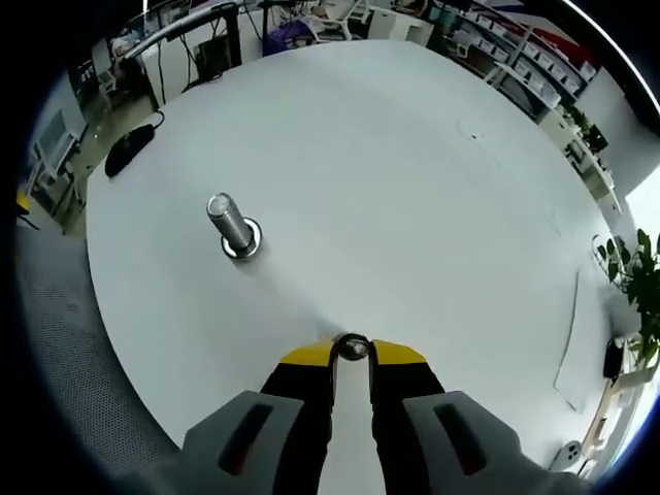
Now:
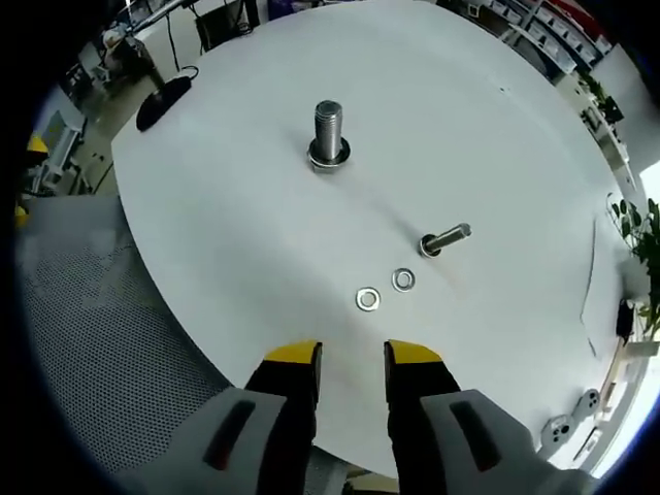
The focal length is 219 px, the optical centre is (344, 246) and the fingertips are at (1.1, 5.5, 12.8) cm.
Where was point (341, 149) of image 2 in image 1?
[251, 238]
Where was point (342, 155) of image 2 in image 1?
[252, 245]
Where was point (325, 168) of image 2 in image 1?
[237, 258]
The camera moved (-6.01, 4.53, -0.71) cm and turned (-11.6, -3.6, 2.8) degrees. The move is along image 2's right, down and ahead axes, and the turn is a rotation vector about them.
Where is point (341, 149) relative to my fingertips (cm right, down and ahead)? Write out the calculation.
In image 1: (251, 238)
Lens distortion: too large to triangulate
Depth by eye ≈ 17.3 cm
Right of the camera ≈ -0.2 cm
Down from the camera ≈ -8.3 cm
From the fingertips = (right, down, depth) - fingertips = (-0.2, -8.3, 17.3) - (1.1, 5.5, 12.8) = (-1.3, -13.8, 4.5) cm
Between the fingers? no
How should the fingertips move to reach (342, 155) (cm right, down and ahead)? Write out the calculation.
In image 1: (252, 245)
Lens distortion: small
With the camera's turn undone = (252, 245) rotated by (11.6, 3.6, -2.8) degrees = (265, 205)
Disparity in x = 265 - 342 = -77 px
Pixels from centre = 265 - 344 = -79 px
Depth = (focal length · move right - pixels from centre · move ahead) / disparity = (219 · (-6.01) - (-79) · (-0.71)) / (-77) = (-1316.19 - 56.09) / (-77) = -1372.28 / (-77) = 17.8 cm
Right of the camera ≈ -0.1 cm
Down from the camera ≈ -8.0 cm
From the fingertips = (right, down, depth) - fingertips = (-0.1, -8.0, 17.8) - (1.1, 5.5, 12.8) = (-1.2, -13.5, 5.0) cm
Between the fingers? no
